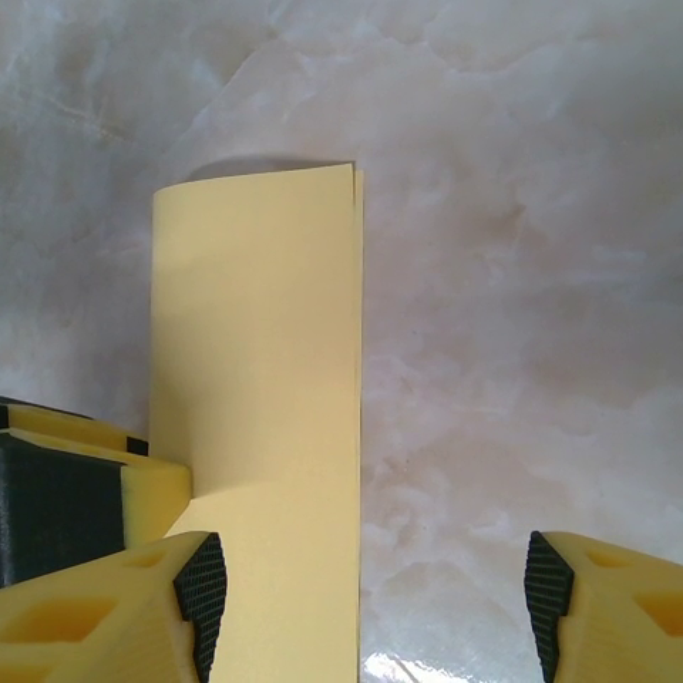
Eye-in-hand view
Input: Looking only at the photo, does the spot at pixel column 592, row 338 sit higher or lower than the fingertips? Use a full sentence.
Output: The spot at pixel column 592, row 338 is higher in the photo.
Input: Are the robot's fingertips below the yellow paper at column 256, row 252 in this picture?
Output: Yes.
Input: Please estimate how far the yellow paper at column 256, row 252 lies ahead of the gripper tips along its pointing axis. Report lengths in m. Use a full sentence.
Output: The gripper's remaining advance to be level with the yellow paper at column 256, row 252 is 0.142 m.
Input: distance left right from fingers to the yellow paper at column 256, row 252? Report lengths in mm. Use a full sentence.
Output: To be in line with the yellow paper at column 256, row 252, the fingertips should slide 45 mm left.
